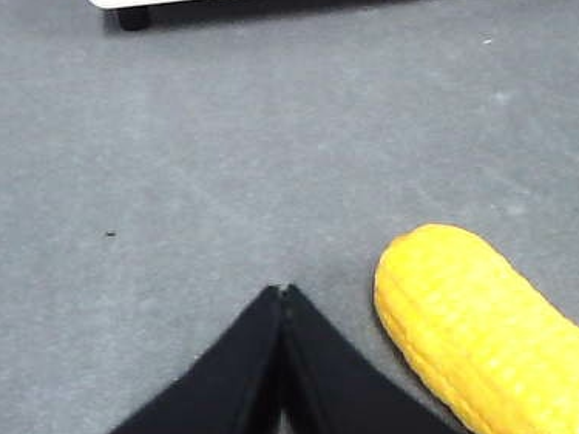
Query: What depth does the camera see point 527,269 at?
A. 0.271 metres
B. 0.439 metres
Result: A
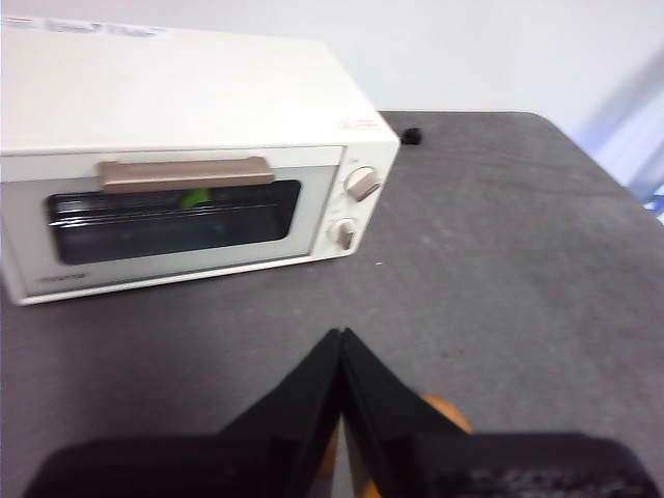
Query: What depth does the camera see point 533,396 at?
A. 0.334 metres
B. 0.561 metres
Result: B
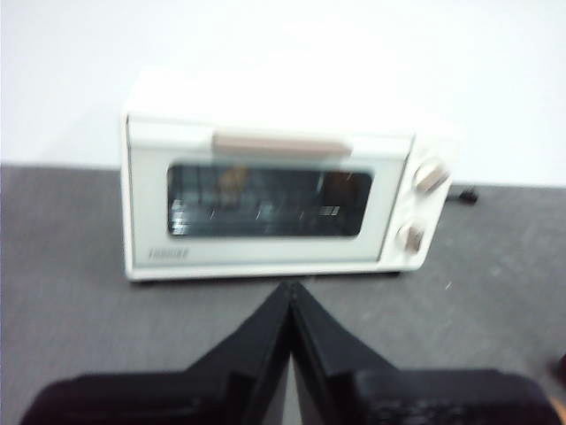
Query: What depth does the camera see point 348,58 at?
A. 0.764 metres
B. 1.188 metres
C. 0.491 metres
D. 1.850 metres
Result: A
